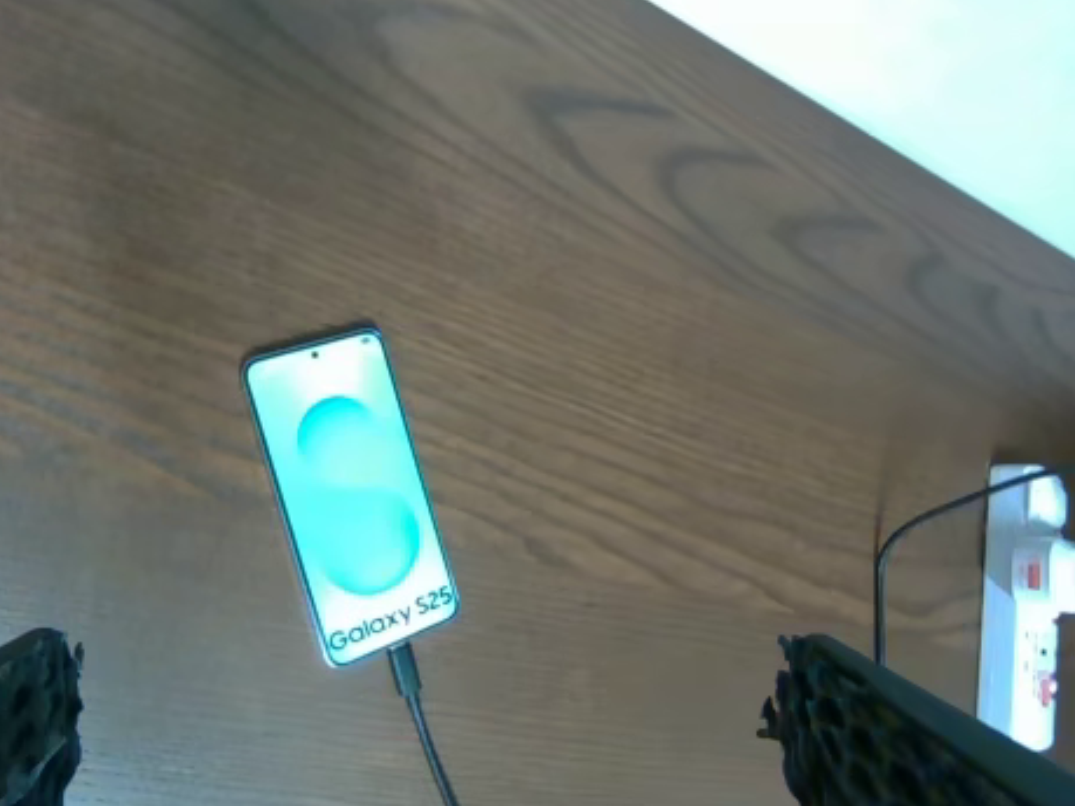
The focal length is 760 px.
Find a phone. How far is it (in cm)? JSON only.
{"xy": [322, 387], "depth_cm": 35.2}
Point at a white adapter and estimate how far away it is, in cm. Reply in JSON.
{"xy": [1041, 584], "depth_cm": 52.3}
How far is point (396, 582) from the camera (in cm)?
36.1
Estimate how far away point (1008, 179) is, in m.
0.580
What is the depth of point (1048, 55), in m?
0.457
